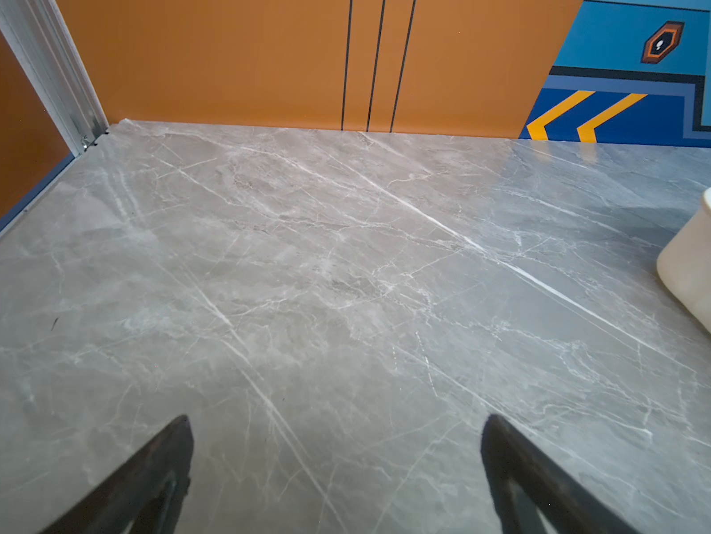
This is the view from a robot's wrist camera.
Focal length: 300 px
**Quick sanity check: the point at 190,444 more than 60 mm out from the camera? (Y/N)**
Y

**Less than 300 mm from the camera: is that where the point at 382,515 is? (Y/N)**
Y

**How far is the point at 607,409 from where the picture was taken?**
~189 mm

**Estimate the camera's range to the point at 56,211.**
~250 mm

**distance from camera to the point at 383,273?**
~242 mm

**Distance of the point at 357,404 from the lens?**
~173 mm

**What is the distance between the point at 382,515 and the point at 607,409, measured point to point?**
~151 mm

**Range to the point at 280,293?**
~218 mm

